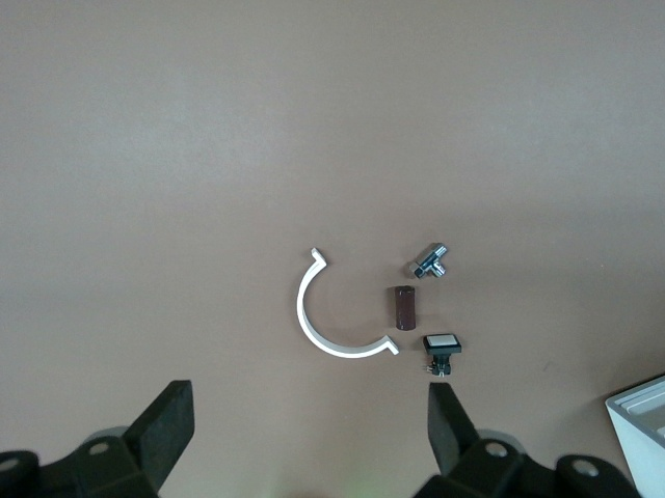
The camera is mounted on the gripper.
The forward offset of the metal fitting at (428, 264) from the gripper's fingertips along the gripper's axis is 0.42m.
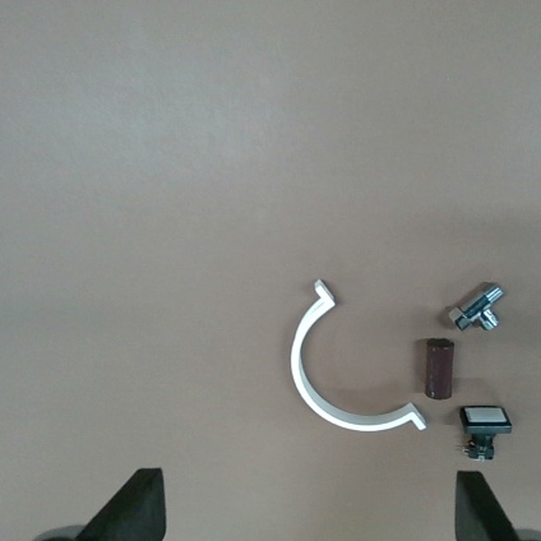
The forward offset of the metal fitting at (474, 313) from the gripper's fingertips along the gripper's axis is 0.35m.
